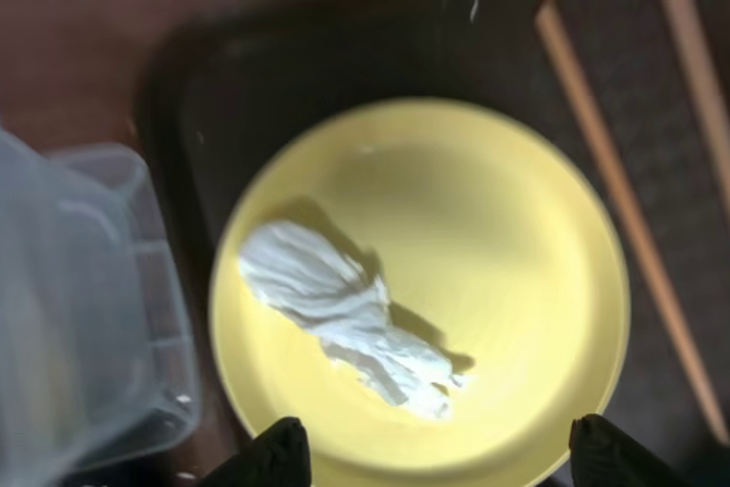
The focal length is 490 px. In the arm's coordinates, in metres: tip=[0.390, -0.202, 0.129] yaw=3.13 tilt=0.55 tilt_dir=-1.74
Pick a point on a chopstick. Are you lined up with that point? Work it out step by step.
Chopstick: pixel (553, 32)
Where the gripper would land: (406, 369)
Offset right in the image ≈ 0.074 m
Offset up in the image ≈ 0.168 m
Image right, in the arm's axes = (cos(yaw), sin(yaw)) = (cos(3.13), sin(3.13)) = (-1.000, 0.012)
Image up, in the arm's axes = (-sin(yaw), cos(yaw)) = (-0.012, -1.000)
Move = offset right × image right + offset up × image up = 0.074 × (-1.000, 0.012) + 0.168 × (-0.012, -1.000) = (-0.076, -0.167) m
New position = tip + move = (0.390, -0.202) + (-0.076, -0.167) = (0.314, -0.369) m
Length of the move = √((-0.076)² + (-0.167)²) = 0.183 m
Lined up (within 0.02 m)? 0.183 ≥ 0.02, so no
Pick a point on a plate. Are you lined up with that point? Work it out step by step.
Plate: pixel (436, 188)
Where the gripper would land: (406, 369)
Offset right in the image ≈ 0.015 m
Offset up in the image ≈ 0.084 m
Image right, in the arm's axes = (cos(yaw), sin(yaw)) = (cos(3.13), sin(3.13)) = (-1.000, 0.012)
Image up, in the arm's axes = (-sin(yaw), cos(yaw)) = (-0.012, -1.000)
Move = offset right × image right + offset up × image up = 0.015 × (-1.000, 0.012) + 0.084 × (-0.012, -1.000) = (-0.016, -0.084) m
New position = tip + move = (0.390, -0.202) + (-0.016, -0.084) = (0.374, -0.286) m
Length of the move = √((-0.016)² + (-0.084)²) = 0.086 m
Lined up (within 0.02 m)? 0.086 ≥ 0.02, so no
